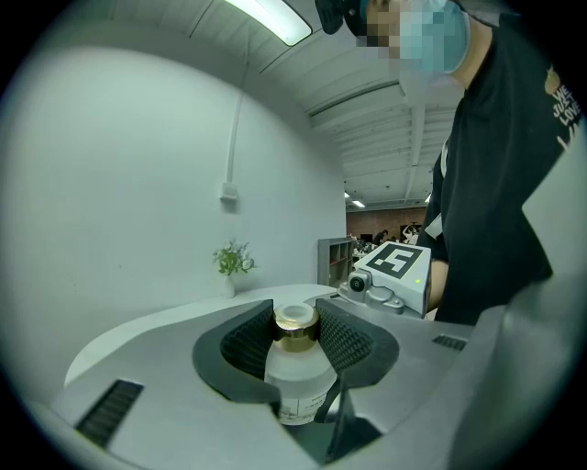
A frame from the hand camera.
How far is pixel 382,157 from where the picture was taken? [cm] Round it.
235 centimetres
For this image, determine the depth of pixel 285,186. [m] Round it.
1.17 metres
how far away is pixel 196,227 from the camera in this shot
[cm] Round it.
64 centimetres
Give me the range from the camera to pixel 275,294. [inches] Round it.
31 inches
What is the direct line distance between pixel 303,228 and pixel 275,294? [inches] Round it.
29 inches
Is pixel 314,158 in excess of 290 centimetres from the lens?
no
